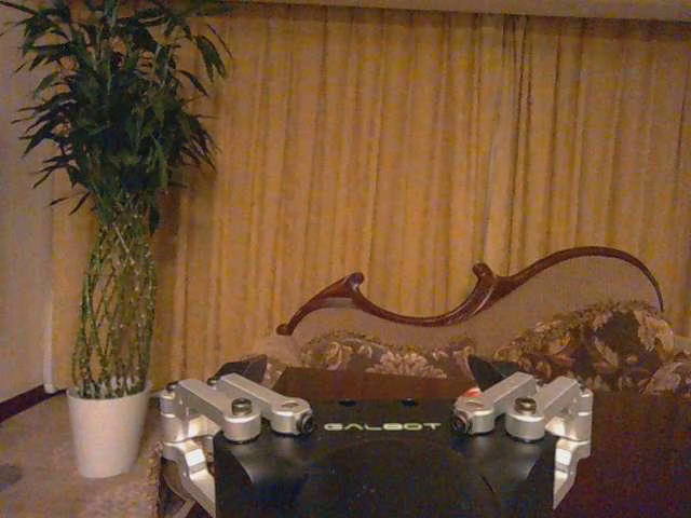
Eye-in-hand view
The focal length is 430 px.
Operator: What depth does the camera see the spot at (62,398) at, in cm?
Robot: Looks like 247.0 centimetres.
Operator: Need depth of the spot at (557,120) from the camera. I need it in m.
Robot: Roughly 2.376 metres from the viewpoint.
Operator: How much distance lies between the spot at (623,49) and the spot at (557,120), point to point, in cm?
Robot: Somewhere around 53.5 centimetres.
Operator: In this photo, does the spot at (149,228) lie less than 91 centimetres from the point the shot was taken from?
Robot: No.
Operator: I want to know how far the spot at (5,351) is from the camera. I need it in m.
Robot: It's roughly 2.206 metres from the lens.
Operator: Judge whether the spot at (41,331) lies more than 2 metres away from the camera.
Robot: Yes.
